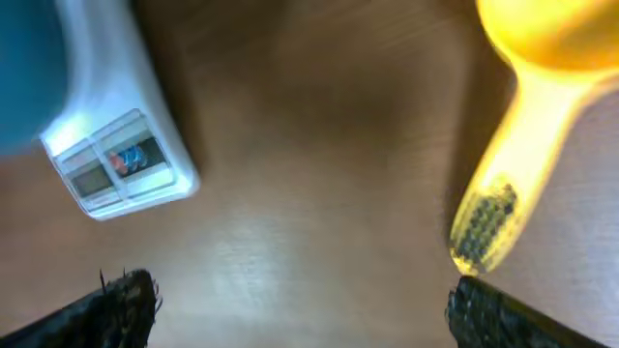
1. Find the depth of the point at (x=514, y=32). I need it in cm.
11.3cm
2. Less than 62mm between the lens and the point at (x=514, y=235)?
No
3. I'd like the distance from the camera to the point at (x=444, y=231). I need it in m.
0.156m
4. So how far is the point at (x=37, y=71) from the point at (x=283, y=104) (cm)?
14.3cm
